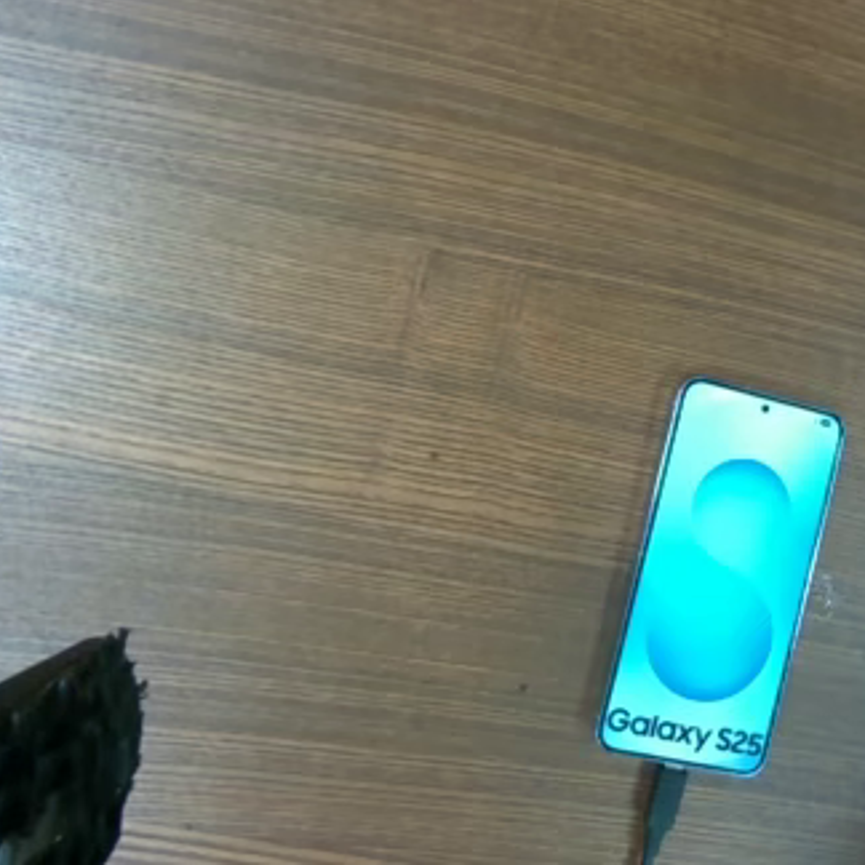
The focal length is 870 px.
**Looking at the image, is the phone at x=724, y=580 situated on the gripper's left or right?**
right

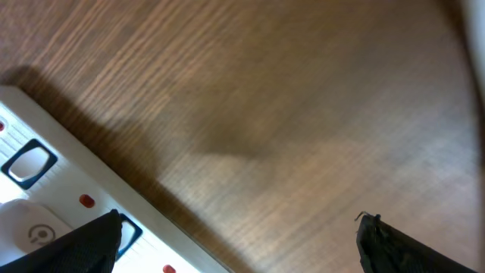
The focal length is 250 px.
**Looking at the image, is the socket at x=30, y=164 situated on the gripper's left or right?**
left

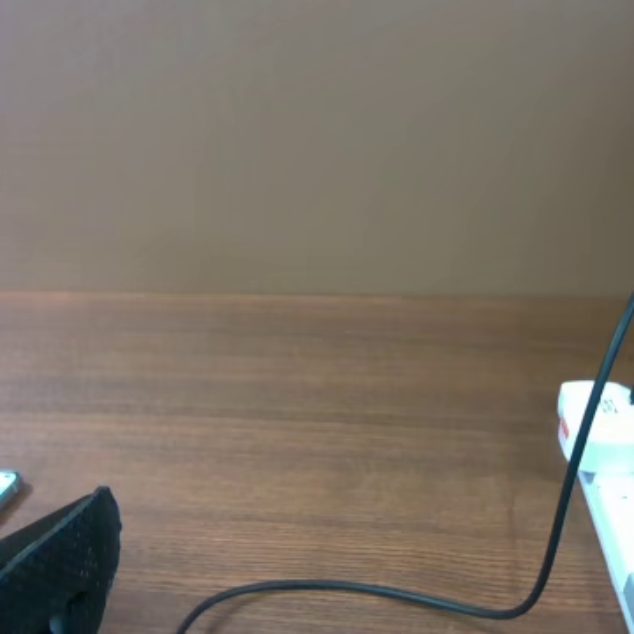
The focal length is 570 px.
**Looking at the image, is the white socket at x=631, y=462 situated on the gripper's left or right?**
right

